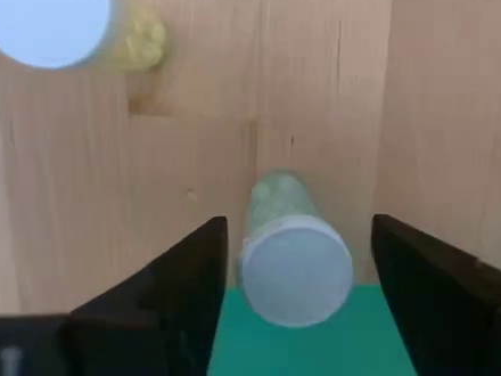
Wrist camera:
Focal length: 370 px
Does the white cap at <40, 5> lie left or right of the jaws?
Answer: Left, I think.
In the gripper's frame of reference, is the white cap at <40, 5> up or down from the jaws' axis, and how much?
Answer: Go 2.4 inches up.
